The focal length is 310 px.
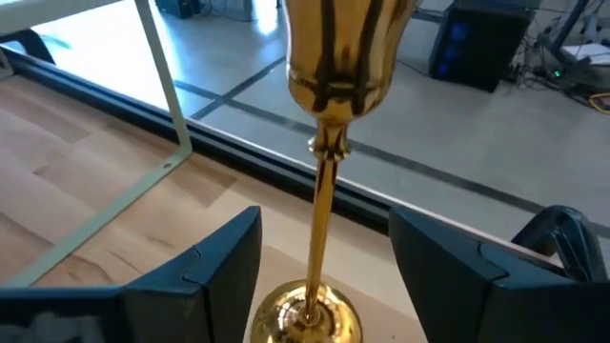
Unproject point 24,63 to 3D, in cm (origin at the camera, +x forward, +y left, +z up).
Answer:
(40.7, 36.9, 14.1)

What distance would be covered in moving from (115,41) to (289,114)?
5.979 feet

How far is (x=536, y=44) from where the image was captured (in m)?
2.312

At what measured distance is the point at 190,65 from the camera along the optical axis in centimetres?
229.0

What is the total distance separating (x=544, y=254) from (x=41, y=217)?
38.8 centimetres

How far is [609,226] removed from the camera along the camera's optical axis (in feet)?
4.266

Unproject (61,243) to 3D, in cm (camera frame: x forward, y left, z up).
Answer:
(22.8, 17.9, -5.5)

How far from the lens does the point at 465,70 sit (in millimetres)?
2075

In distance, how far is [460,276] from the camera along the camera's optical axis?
6.9 cm

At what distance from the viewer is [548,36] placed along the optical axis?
7.589 ft

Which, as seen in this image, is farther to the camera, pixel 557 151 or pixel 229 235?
pixel 557 151

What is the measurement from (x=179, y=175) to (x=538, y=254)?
29.5 cm

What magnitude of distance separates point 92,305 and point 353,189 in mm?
232

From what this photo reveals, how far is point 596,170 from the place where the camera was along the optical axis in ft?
5.087

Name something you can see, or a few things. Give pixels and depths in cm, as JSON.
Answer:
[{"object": "tall brass holder", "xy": [322, 191], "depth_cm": 8.9}]

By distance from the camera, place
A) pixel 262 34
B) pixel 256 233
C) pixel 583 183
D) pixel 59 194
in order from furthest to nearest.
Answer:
pixel 262 34 > pixel 583 183 > pixel 59 194 > pixel 256 233

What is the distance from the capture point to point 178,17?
3.030 metres
